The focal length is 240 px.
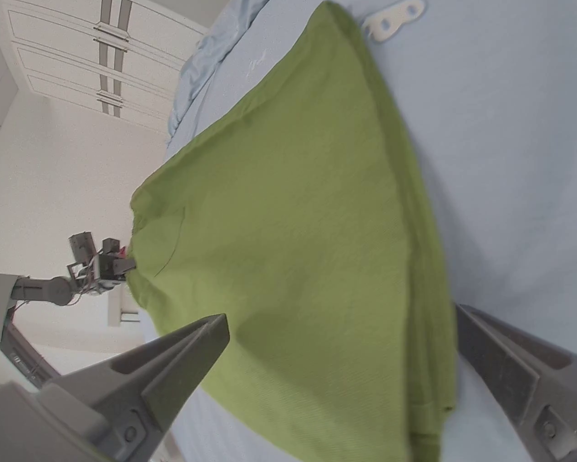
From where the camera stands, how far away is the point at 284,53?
0.694 ft

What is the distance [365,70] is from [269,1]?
442mm

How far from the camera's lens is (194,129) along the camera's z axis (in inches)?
21.15

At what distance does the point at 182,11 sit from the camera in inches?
33.82

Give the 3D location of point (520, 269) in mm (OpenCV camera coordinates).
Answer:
(68, 14, 50)

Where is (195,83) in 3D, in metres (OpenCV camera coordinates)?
(-0.334, -0.485, 0.698)

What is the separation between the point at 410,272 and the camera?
0.255 feet

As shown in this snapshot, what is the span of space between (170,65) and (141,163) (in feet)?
5.082

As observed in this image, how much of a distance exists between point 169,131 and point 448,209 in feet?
4.407

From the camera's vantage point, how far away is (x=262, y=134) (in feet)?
0.617

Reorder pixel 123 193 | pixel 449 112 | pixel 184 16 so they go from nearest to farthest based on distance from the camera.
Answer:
pixel 449 112 → pixel 184 16 → pixel 123 193

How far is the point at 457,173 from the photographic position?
70mm

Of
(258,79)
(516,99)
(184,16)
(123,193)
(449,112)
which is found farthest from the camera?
(123,193)

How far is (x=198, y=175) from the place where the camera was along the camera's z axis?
10.74 inches

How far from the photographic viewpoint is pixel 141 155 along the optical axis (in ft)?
7.899

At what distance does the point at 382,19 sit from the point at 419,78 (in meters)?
0.067

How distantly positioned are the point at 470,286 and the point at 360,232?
0.049 metres

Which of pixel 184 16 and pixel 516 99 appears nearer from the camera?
pixel 516 99

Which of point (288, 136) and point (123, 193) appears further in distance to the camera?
point (123, 193)

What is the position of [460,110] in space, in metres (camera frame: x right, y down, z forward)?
(0.066, -0.046, 0.069)

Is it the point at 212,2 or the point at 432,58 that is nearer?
the point at 432,58

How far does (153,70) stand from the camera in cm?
129.3

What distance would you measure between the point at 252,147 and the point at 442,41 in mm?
163
